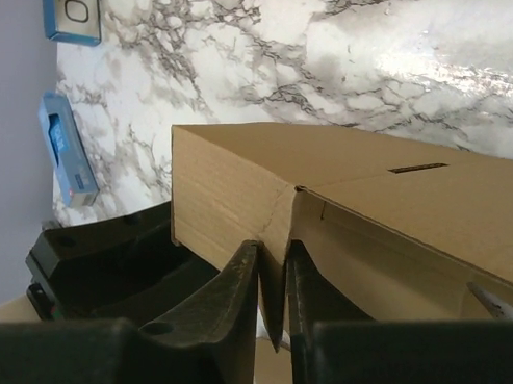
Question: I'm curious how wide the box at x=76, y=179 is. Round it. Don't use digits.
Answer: five centimetres

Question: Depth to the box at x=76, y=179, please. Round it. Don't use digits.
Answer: fifty-one centimetres

